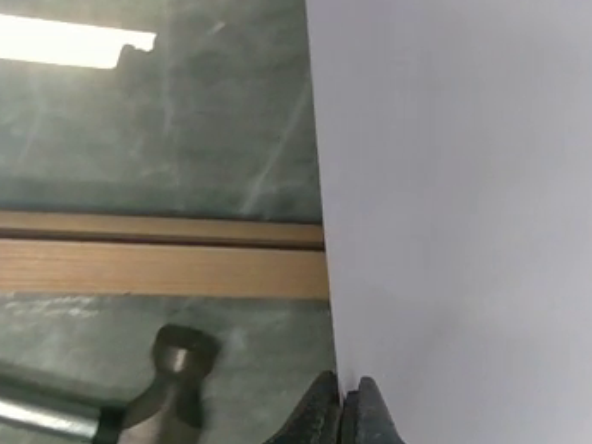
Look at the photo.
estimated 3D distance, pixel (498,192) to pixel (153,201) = 0.108 meters
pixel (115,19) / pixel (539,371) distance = 0.172 meters
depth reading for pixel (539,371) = 0.239 meters
